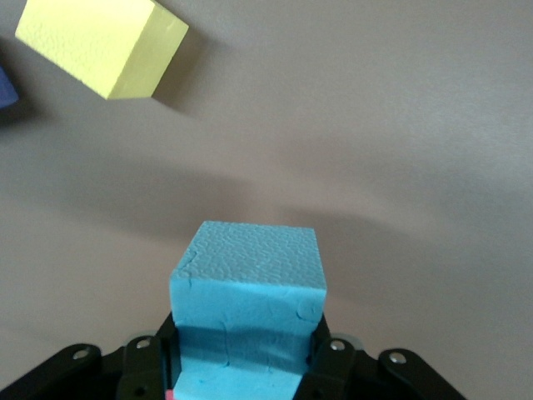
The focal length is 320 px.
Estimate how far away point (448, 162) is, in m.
0.248
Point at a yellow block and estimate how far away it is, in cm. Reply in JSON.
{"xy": [117, 45], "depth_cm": 17.8}
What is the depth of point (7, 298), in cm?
31.9
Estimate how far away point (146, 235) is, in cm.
28.6
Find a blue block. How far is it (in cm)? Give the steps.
Location: (248, 282)
Edge pixels: (171, 310), (322, 310)
Span in pixels = 322 − 171 = 151 px
Actual span ≈ 5.9 cm
Distance = focal length × actual span / span in pixels = 320 × 5.9 / 151 = 12.5 cm
